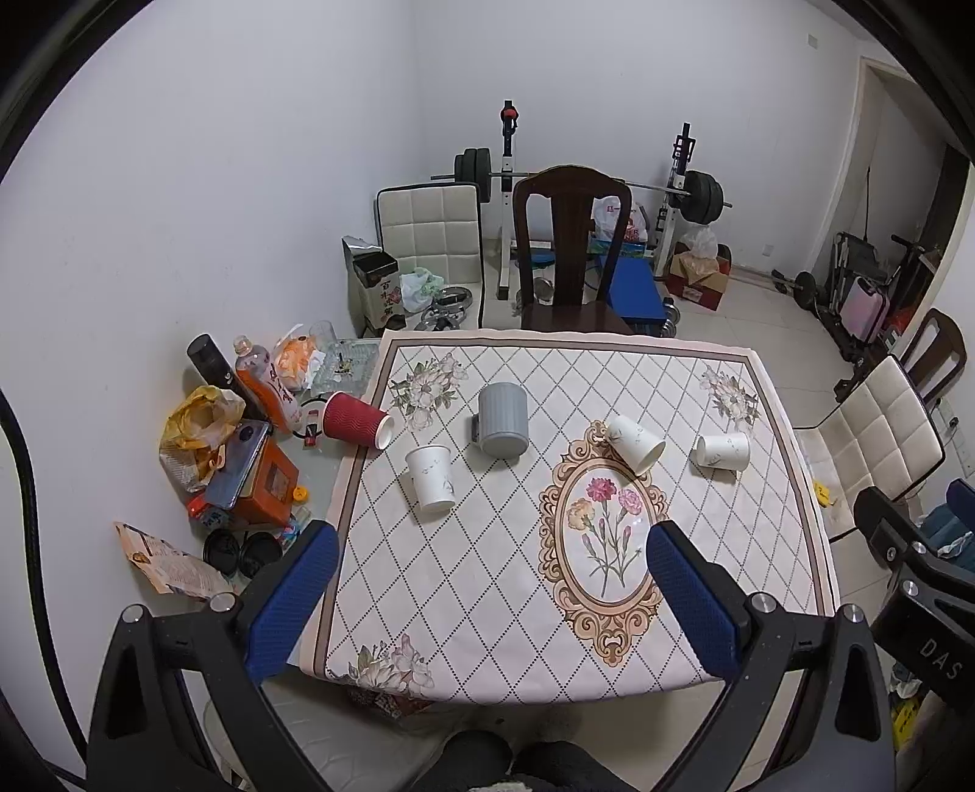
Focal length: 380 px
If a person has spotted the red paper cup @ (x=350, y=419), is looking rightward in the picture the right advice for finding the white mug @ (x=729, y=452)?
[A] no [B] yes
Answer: B
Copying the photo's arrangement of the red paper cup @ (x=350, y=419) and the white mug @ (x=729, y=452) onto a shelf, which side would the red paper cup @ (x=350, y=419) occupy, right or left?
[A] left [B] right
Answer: A
